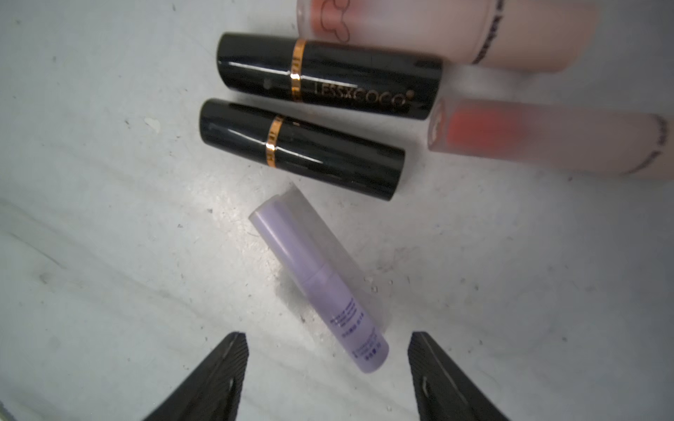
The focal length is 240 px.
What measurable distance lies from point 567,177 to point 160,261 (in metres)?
0.19

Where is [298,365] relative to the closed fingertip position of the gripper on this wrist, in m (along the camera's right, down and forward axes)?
(-0.016, 0.025, 0.029)

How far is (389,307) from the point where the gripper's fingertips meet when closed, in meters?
0.03

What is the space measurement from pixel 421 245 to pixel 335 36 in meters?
0.08

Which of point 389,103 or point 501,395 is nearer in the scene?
point 389,103

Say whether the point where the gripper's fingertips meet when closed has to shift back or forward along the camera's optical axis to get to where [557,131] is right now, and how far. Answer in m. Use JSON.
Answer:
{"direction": "back", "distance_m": 0.018}

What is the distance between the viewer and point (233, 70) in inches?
3.41

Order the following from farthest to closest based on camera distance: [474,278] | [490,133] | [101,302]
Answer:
[101,302], [474,278], [490,133]

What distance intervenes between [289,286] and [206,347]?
62 mm

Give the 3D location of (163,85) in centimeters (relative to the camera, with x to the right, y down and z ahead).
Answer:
(-7.6, -5.4, 10.9)

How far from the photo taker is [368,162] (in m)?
0.09

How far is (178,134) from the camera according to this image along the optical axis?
0.11 m

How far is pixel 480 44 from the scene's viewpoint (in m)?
0.08

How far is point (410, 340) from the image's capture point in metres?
0.10

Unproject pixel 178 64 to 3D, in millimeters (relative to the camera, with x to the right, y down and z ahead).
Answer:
(-67, -62, 106)

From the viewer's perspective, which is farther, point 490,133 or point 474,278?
point 474,278

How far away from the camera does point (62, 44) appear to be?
11.2 cm

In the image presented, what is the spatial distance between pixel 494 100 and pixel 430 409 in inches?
4.06

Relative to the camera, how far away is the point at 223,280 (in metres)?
0.12

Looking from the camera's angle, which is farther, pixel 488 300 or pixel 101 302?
pixel 101 302

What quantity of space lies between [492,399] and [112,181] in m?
0.21

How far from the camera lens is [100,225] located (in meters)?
0.13

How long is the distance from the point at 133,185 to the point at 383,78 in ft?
0.42

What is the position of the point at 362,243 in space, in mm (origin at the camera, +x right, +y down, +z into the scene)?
(16, 14, 108)

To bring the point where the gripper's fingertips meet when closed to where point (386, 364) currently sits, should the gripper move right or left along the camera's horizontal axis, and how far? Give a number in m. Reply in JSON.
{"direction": "right", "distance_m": 0.029}

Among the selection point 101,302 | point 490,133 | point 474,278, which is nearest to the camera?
point 490,133

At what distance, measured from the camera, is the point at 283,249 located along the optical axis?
98 millimetres
